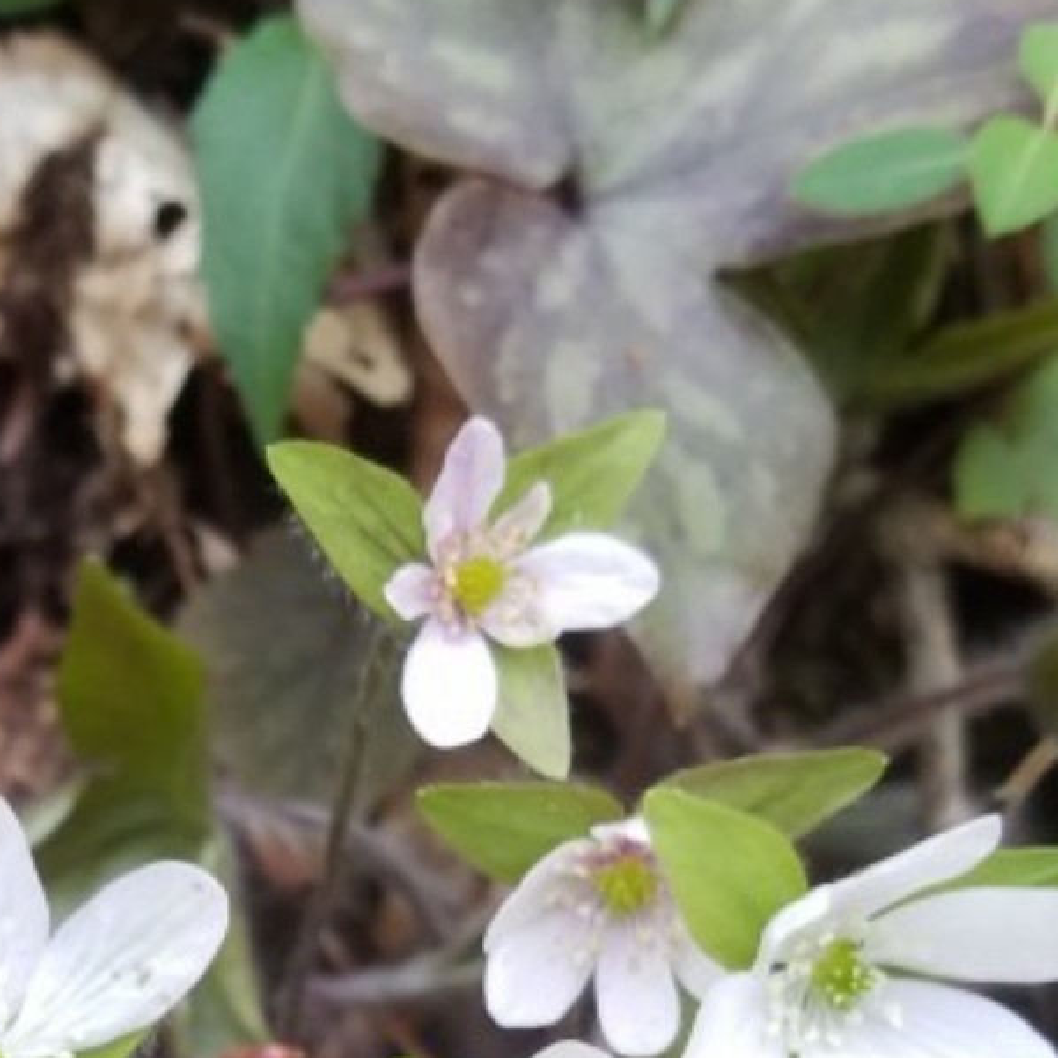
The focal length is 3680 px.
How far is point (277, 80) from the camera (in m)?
0.21
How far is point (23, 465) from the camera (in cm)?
22.3
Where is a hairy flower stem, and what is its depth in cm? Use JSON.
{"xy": [335, 833], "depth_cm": 18.1}
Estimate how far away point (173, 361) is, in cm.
22.1
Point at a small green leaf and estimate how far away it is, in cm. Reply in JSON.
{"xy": [275, 203], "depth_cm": 20.3}
